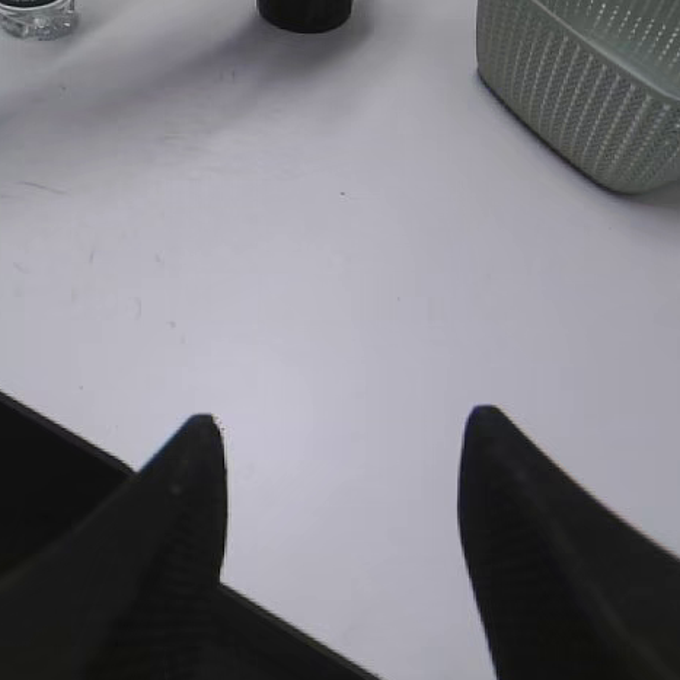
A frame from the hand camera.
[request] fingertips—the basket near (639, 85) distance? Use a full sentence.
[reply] The Euclidean distance from the gripper fingertips to the basket near (639, 85) is 0.380 m.
